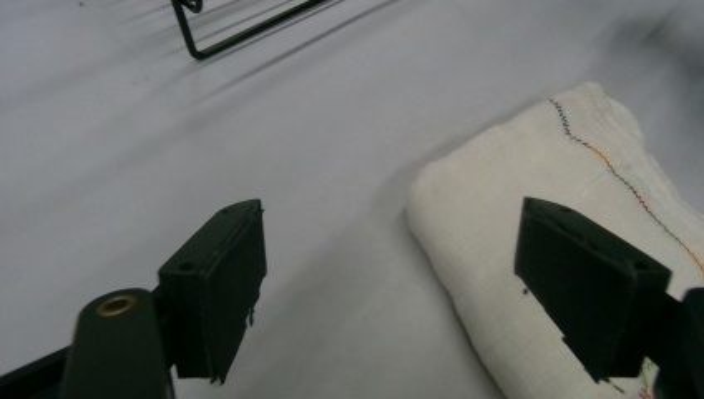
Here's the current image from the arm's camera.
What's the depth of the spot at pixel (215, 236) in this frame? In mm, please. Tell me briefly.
Looks like 76 millimetres.
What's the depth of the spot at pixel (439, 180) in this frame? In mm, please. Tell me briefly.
Looks like 152 millimetres.
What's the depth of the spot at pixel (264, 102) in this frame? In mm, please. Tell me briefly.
Looks like 187 millimetres.
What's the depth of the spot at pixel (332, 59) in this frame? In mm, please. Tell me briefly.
Looks like 209 millimetres.
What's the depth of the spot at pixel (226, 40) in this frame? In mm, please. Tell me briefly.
Looks like 202 millimetres.
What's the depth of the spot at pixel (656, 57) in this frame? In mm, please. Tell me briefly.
Looks like 250 millimetres.
